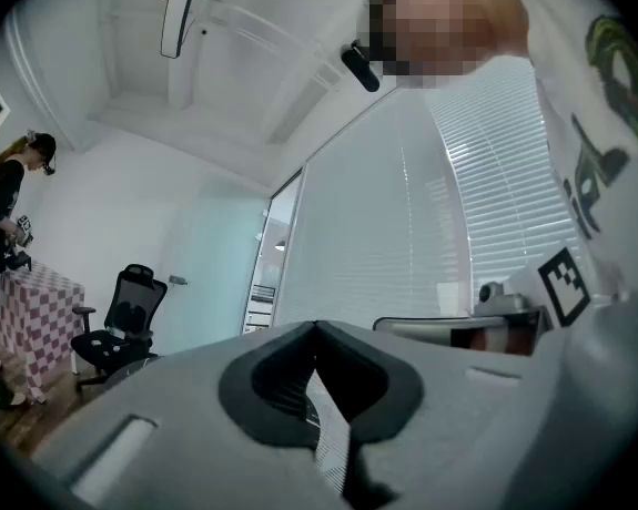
the surface at [382, 185] or the surface at [173, 159] farther away ... the surface at [173, 159]
the surface at [397, 326] camera depth ... 0.12 m
farther object (the surface at [246, 103] | the surface at [284, 318]) ... the surface at [246, 103]
point-to-point distance the surface at [173, 159]–the surface at [252, 164] ... 1.08 m
